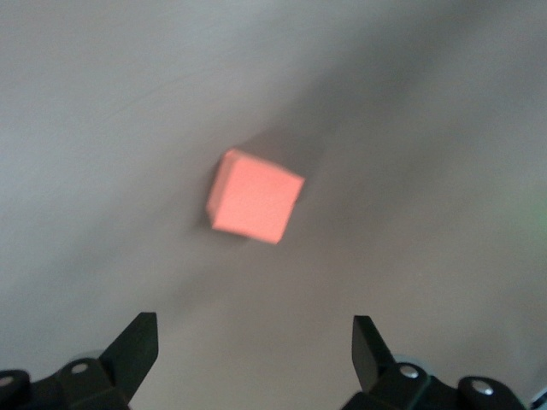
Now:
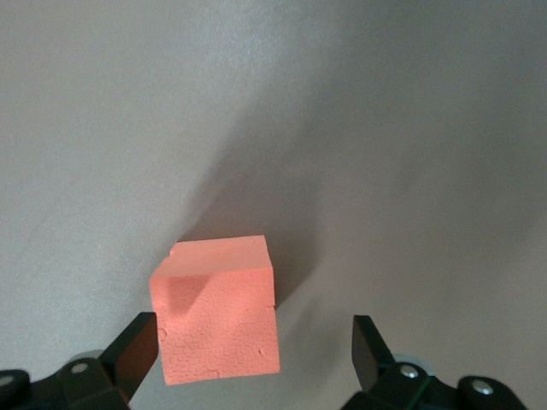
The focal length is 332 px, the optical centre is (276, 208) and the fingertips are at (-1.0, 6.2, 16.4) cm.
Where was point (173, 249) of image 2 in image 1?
[231, 151]
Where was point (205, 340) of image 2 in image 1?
[249, 206]
